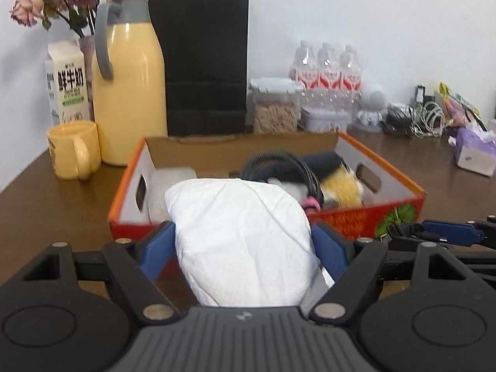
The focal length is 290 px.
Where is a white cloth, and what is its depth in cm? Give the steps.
Pixel: (243, 245)
Edge pixels: (176, 243), (311, 241)
Size in the image = √((311 - 176)² + (243 - 241)²) = 135 px
Real size ≈ 6.8 cm
Distance = focal length · real size / size in the image = 290 · 6.8 / 135 = 14.6 cm
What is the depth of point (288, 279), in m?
0.12
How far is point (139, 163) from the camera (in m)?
0.37
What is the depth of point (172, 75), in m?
0.60
